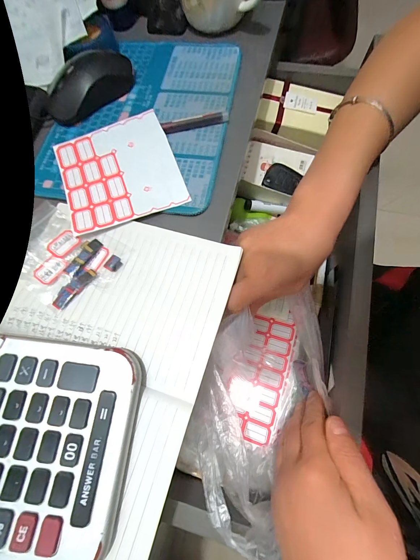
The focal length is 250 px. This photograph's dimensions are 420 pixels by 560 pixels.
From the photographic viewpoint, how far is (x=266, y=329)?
1.022ft

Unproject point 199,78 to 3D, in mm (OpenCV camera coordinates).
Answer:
(-13, -249, 303)

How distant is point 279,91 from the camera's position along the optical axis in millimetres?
404

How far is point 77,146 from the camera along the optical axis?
10.57 inches

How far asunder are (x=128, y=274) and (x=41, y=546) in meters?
0.187

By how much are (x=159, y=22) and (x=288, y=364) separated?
473mm

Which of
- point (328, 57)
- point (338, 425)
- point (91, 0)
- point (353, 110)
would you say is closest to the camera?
point (338, 425)

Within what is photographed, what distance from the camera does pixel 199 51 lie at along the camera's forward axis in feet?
1.046

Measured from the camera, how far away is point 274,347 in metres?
0.301

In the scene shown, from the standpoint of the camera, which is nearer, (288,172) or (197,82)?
(197,82)

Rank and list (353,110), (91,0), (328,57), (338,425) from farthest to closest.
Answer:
(328,57), (91,0), (353,110), (338,425)

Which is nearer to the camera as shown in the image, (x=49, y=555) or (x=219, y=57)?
(x=49, y=555)

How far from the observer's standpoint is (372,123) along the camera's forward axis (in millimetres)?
226

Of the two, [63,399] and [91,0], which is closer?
[63,399]

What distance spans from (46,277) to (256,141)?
1.112ft

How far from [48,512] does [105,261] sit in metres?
0.183

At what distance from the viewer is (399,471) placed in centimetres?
20.7

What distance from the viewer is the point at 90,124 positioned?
296 mm

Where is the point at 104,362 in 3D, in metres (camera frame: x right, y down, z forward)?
(-0.080, 0.063, 0.186)

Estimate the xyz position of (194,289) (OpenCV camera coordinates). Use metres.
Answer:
(-0.014, 0.009, 0.221)

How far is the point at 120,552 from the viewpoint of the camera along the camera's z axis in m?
0.160

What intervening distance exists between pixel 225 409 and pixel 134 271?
0.150 m

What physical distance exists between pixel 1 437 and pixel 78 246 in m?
0.156
